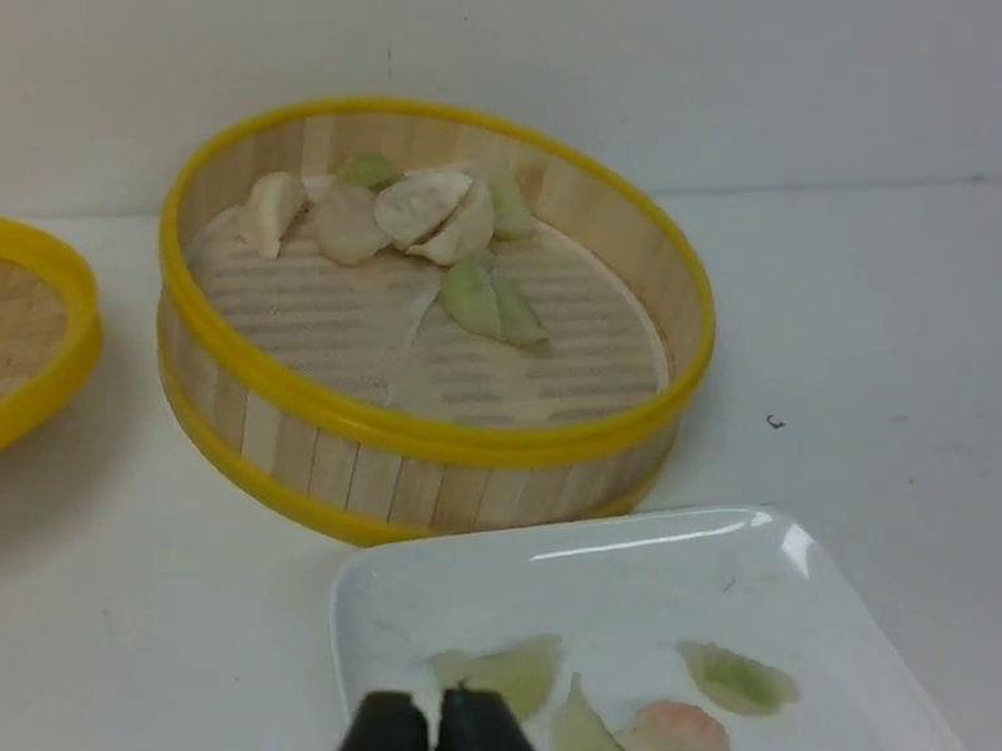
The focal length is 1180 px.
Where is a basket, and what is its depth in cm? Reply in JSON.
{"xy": [422, 432], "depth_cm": 44.8}
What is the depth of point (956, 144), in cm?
80.3
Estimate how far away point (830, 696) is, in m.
0.478
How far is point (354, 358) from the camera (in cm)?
52.7
